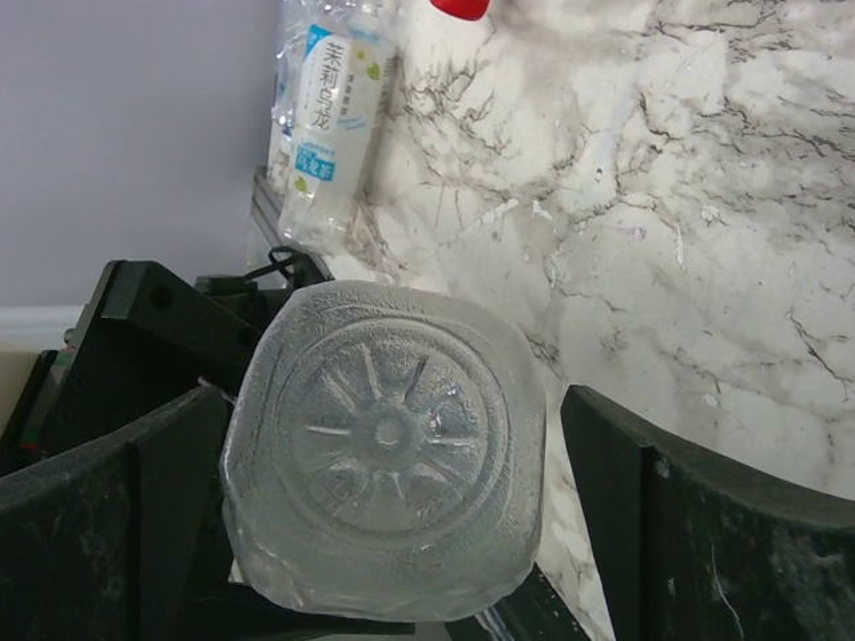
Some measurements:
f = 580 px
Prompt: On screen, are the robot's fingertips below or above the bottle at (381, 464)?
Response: above

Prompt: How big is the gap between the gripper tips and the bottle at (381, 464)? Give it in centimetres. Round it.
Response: 4

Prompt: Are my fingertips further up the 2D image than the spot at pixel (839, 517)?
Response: yes

